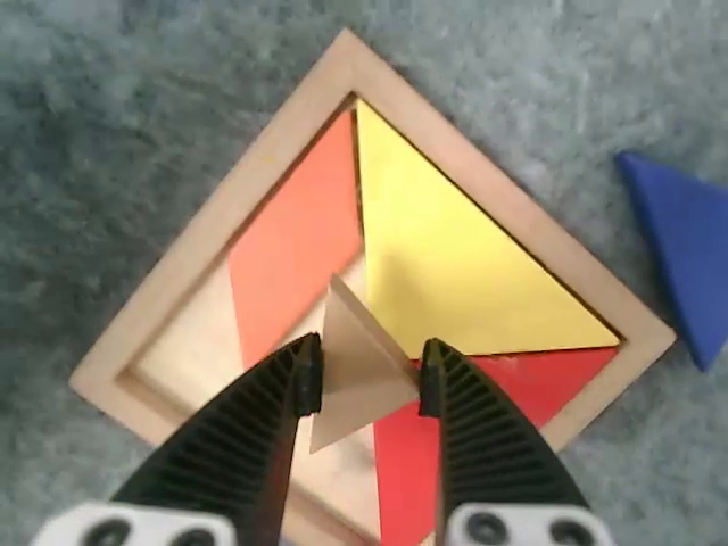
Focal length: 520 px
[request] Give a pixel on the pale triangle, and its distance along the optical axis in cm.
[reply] (347, 330), 11.7 cm
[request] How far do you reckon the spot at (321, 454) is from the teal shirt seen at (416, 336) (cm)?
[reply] not visible
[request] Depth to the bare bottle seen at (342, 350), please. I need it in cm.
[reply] not found
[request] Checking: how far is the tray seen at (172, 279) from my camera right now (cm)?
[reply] ~14.0 cm
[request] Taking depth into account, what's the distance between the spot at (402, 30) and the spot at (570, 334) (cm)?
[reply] ~9.2 cm
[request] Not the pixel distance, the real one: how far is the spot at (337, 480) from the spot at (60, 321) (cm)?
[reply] ~9.5 cm
